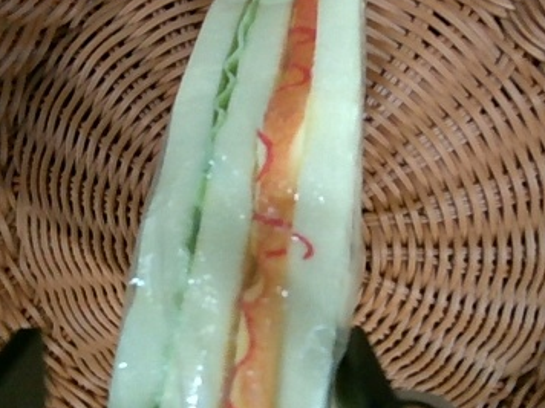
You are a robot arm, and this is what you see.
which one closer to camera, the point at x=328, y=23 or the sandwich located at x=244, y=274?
sandwich located at x=244, y=274

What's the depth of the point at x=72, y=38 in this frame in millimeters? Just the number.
213

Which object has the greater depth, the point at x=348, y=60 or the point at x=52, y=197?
point at x=52, y=197

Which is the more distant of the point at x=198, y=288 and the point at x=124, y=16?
point at x=124, y=16

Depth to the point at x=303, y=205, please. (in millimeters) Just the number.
142

